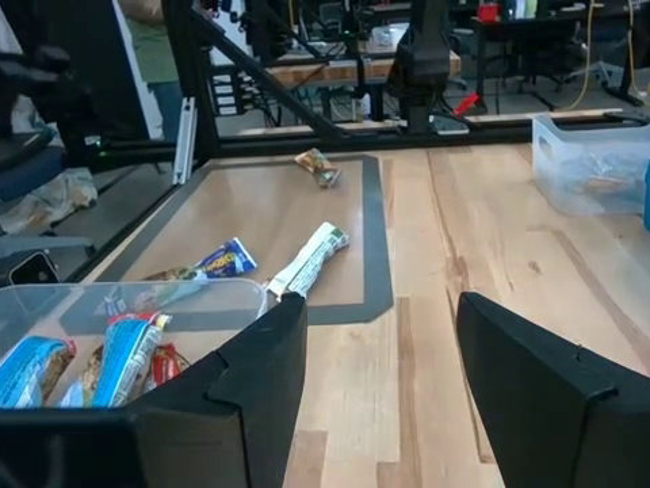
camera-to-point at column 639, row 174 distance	43 centimeters.
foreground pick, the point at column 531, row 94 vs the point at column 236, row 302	The point at column 236, row 302.
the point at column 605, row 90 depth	465 centimeters.
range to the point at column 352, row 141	75 centimeters.
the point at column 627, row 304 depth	34 centimeters.
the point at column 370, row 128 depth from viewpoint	80 centimeters.
